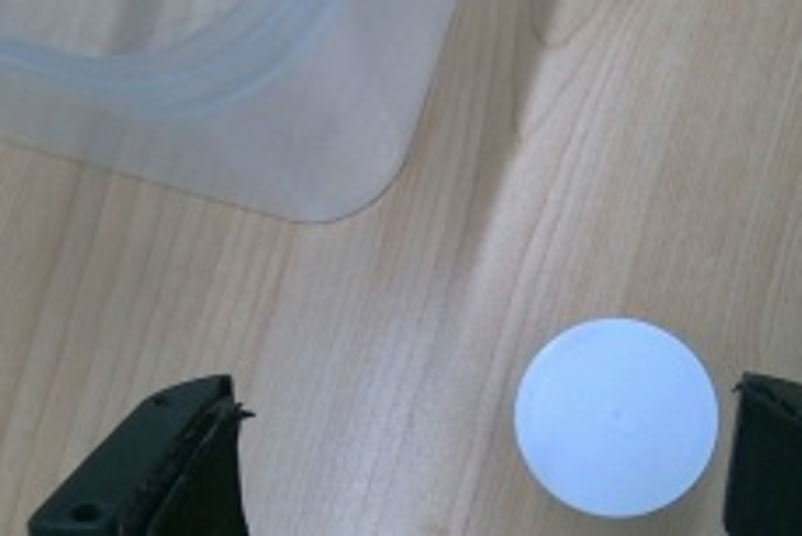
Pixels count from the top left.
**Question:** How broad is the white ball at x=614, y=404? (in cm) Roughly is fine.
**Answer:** around 4 cm

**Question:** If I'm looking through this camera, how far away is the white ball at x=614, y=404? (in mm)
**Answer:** around 152 mm

